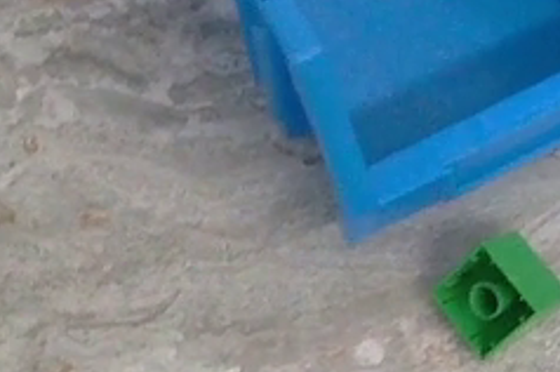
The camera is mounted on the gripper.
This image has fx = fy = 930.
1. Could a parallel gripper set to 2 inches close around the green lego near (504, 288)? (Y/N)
Y.
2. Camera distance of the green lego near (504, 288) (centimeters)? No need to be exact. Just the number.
34
